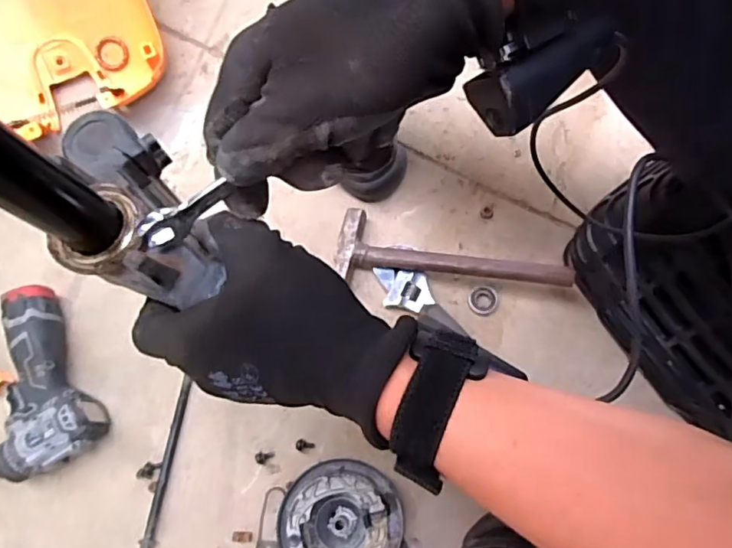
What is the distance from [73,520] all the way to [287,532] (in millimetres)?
250

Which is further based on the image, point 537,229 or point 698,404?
point 537,229

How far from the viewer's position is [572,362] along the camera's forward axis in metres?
0.64

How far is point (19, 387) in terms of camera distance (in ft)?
2.06

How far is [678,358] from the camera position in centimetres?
52.5

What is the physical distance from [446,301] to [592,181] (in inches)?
9.93

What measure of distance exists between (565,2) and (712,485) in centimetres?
19.0

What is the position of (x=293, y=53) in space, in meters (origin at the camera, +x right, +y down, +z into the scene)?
(-0.026, -0.080, 0.200)

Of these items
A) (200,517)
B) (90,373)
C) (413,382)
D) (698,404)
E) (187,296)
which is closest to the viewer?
(413,382)

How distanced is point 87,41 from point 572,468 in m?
0.84

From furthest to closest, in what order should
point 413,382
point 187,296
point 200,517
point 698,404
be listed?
point 200,517, point 698,404, point 187,296, point 413,382

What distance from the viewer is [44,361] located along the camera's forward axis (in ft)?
2.10

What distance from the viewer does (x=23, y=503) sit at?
62.8 centimetres

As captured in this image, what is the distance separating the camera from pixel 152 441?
0.64m

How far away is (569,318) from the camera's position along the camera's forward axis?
647 millimetres

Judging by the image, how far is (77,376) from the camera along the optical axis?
67.9cm

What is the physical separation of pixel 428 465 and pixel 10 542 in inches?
23.94

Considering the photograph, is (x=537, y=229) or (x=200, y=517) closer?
(x=200, y=517)

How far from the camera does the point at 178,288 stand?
0.955ft

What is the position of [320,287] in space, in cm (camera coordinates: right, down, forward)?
(-2.1, 0.6, 26.2)

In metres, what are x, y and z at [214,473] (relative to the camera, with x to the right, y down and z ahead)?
(-0.167, 0.222, 0.622)

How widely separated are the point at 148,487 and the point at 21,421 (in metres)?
0.15
